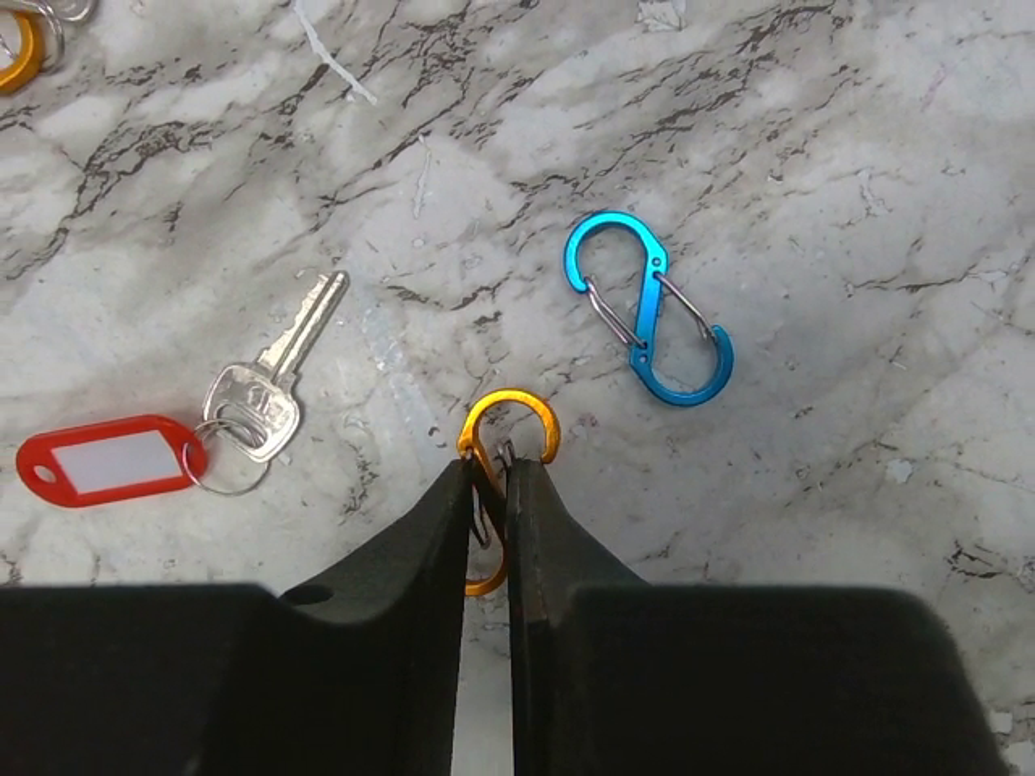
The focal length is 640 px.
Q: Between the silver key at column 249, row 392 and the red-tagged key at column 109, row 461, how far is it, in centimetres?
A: about 4.0 centimetres
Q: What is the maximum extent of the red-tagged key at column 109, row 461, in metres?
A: about 0.049 metres
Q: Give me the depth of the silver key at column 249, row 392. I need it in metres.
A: about 0.161 metres
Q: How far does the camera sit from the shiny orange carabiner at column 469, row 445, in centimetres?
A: about 15.6 centimetres
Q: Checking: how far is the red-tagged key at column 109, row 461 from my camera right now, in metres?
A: about 0.160 metres
